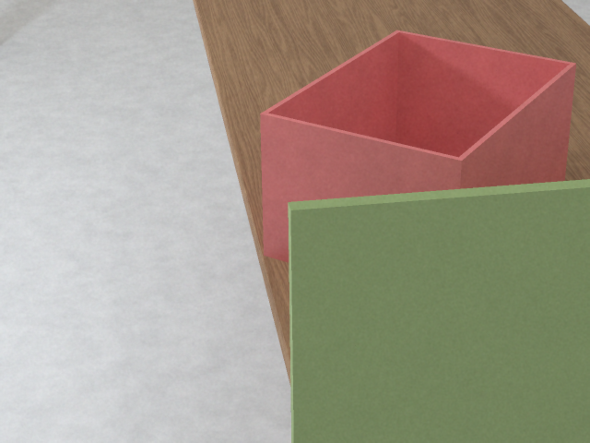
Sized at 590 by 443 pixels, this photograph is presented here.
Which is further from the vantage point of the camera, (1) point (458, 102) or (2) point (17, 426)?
(2) point (17, 426)

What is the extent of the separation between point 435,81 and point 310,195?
1.292 feet

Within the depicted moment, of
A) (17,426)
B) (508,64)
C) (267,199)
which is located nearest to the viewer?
(267,199)

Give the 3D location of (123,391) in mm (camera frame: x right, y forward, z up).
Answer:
(-373, 2728, -369)

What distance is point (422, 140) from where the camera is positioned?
206.0 centimetres

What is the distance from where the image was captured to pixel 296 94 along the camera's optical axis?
1.770 metres

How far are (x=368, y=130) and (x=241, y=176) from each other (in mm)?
221

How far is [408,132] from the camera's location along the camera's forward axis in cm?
206.8

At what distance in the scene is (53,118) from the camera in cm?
408.4

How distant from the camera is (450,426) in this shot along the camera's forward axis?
151.8 centimetres

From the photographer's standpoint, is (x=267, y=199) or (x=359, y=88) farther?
(x=359, y=88)

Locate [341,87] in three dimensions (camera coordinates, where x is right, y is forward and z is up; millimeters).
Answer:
(69, 1878, 200)

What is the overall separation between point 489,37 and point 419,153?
1.106 metres

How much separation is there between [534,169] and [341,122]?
0.298 metres

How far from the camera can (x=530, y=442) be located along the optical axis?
1.547 m

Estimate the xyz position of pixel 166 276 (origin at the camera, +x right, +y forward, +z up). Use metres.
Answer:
(-0.324, 3.169, -0.138)

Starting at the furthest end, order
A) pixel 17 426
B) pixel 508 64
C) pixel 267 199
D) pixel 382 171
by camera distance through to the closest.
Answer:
pixel 17 426
pixel 508 64
pixel 267 199
pixel 382 171

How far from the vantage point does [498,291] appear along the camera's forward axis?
4.718ft

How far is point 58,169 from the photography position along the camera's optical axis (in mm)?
3739

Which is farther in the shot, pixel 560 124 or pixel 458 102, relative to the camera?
pixel 458 102

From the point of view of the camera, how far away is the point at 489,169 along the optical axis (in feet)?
5.452

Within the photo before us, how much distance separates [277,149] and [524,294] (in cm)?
43.7

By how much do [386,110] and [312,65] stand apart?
0.494 meters
